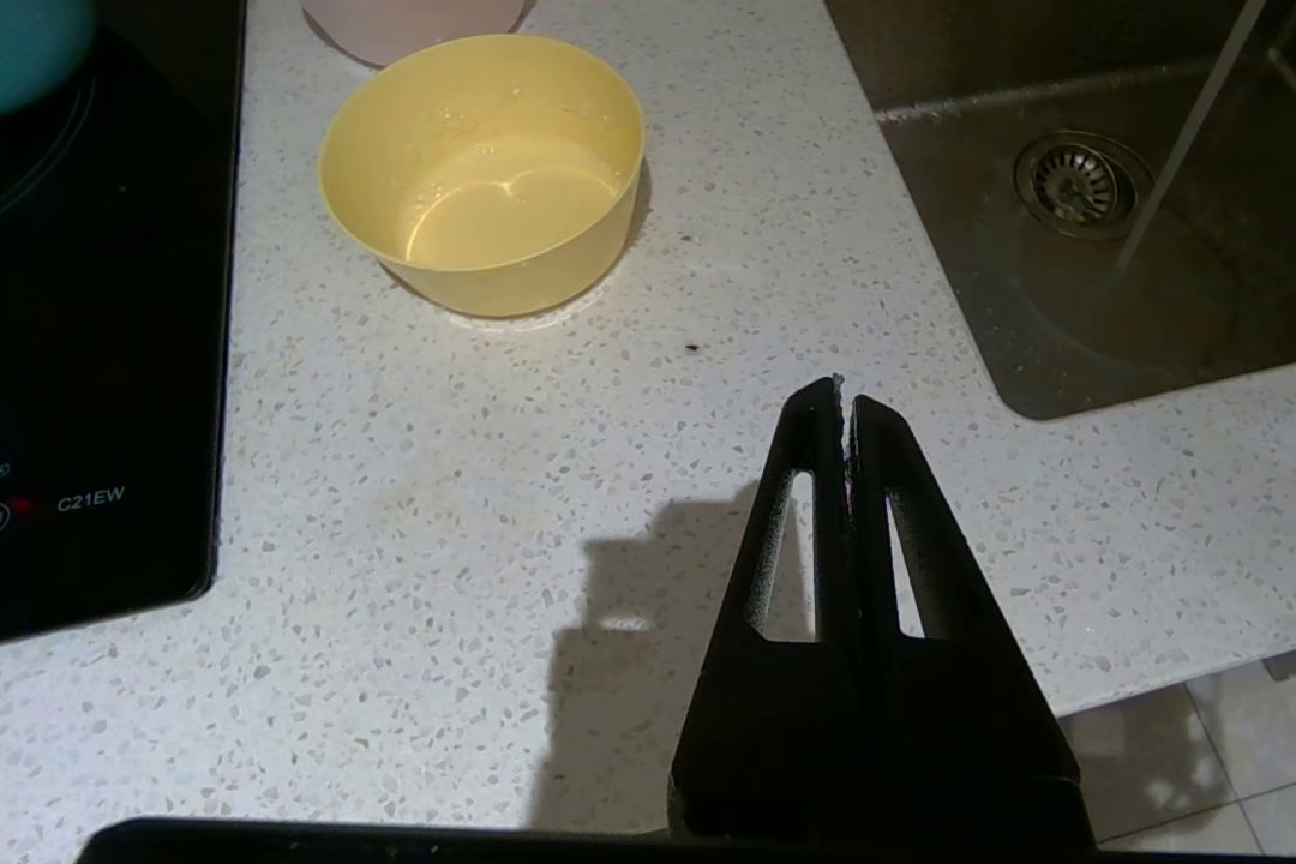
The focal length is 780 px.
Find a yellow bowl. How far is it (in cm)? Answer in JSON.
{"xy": [484, 169], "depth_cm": 35.8}
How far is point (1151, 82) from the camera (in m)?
0.716
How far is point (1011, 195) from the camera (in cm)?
66.9
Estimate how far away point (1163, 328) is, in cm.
60.8
